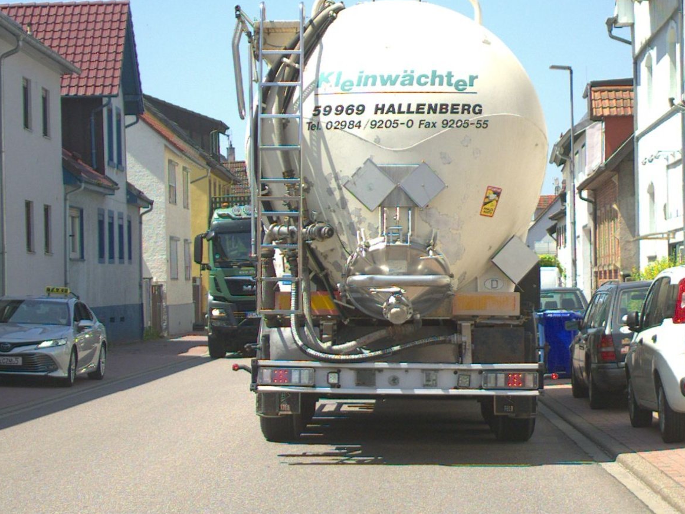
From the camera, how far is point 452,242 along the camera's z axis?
51.8 feet

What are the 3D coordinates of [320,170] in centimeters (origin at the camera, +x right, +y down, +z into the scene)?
(-17, -68, 1597)

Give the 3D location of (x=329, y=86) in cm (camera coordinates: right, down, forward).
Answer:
(-10, -134, 1596)

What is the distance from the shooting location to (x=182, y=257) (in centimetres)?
7146

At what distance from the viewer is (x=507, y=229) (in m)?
16.2

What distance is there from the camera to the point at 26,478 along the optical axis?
15.9 meters

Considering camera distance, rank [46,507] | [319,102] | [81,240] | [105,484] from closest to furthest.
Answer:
1. [46,507]
2. [105,484]
3. [319,102]
4. [81,240]

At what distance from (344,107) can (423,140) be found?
0.67 meters

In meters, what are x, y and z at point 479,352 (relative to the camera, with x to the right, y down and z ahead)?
(1.10, 0.76, 16.16)

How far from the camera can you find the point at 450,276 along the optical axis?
52.0ft

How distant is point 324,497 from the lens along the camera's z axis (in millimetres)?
13810

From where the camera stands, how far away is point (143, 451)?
18095 mm

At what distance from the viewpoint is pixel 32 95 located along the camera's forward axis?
43347 mm

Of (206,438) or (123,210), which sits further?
(123,210)

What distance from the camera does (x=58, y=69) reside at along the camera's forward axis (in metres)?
46.7

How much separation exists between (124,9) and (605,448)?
4220 centimetres

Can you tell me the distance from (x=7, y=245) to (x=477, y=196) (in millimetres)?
26626

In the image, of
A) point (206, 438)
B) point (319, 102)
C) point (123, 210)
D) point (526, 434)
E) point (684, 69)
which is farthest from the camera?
point (123, 210)

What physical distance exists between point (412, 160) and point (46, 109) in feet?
101

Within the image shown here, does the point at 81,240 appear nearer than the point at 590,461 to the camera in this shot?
No

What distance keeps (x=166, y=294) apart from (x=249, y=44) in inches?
2044

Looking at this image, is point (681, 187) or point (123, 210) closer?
point (681, 187)

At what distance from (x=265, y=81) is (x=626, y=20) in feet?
104
